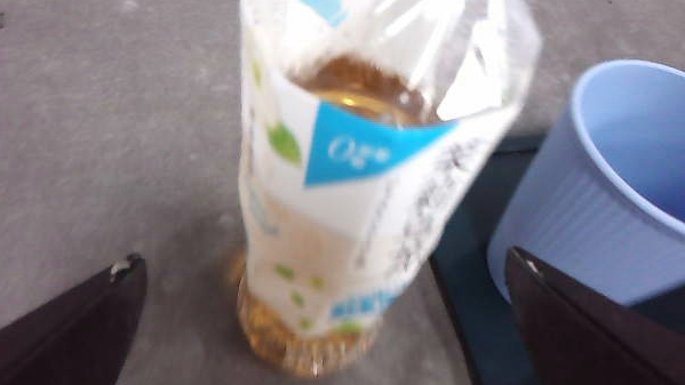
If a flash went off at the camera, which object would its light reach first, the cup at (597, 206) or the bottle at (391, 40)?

The bottle

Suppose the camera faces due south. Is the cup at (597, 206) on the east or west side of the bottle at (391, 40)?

West

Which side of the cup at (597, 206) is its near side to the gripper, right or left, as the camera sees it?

Left

